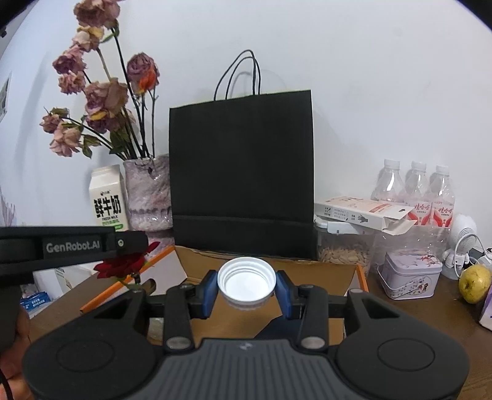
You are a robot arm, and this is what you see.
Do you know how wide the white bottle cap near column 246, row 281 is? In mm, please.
32
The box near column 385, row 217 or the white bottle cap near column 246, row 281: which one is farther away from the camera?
box
